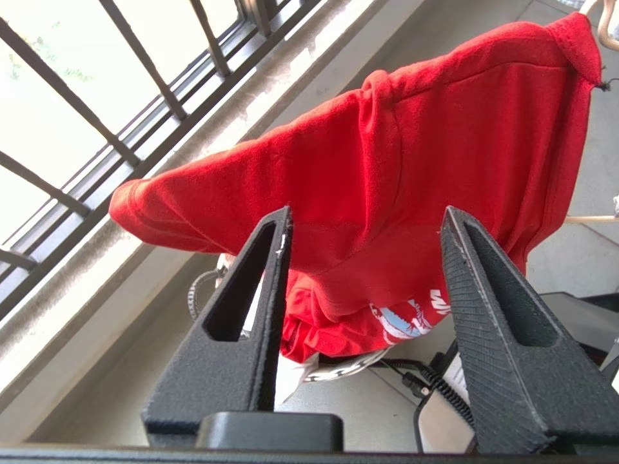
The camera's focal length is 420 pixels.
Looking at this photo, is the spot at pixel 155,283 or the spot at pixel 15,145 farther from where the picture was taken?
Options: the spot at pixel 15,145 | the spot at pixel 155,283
the spot at pixel 155,283
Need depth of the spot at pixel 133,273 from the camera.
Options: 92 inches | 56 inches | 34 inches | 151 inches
34 inches
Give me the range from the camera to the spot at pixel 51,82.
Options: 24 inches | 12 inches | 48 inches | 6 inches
24 inches
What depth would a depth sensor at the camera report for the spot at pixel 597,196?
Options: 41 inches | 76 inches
41 inches
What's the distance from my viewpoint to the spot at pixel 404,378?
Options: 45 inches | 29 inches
29 inches
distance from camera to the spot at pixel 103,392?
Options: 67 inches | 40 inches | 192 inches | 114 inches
40 inches
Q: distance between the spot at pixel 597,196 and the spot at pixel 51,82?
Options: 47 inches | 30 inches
47 inches
